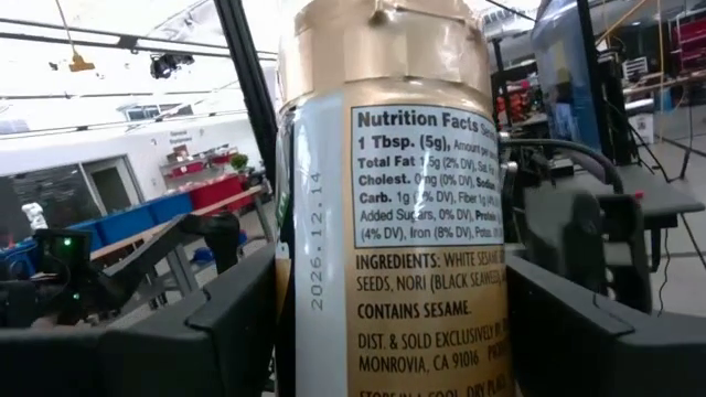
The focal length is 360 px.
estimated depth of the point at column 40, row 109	430 centimeters
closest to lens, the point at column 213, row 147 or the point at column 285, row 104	the point at column 285, row 104
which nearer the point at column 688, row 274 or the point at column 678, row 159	the point at column 688, row 274
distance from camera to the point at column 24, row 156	429 centimeters
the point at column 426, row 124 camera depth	7 centimeters
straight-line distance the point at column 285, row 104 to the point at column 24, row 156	579 centimeters
